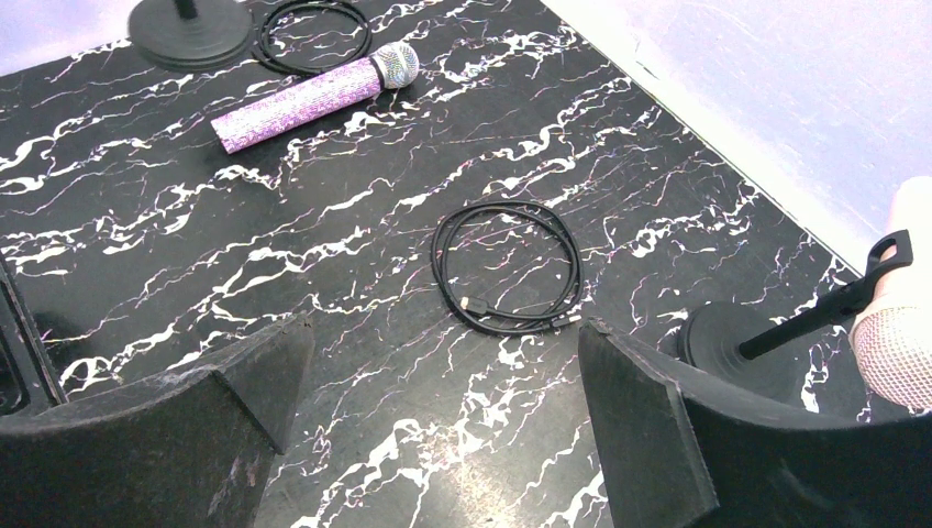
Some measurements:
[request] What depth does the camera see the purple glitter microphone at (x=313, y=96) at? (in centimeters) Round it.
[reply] About 51 cm.
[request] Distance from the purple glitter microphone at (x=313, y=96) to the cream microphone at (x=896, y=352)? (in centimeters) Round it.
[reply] About 52 cm.
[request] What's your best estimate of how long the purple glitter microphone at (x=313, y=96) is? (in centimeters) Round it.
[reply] About 24 cm.
